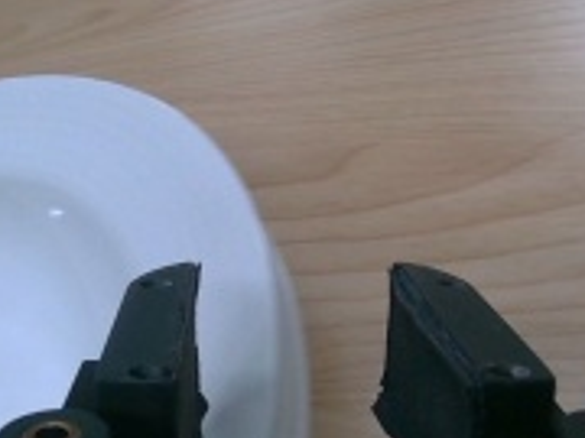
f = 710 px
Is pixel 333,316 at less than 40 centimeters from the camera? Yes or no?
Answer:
yes
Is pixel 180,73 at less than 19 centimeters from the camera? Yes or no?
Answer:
no
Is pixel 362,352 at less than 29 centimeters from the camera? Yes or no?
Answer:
yes
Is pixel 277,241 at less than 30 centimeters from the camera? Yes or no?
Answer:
yes
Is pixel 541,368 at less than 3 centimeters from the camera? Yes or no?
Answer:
no
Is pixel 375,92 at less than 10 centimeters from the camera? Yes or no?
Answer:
no
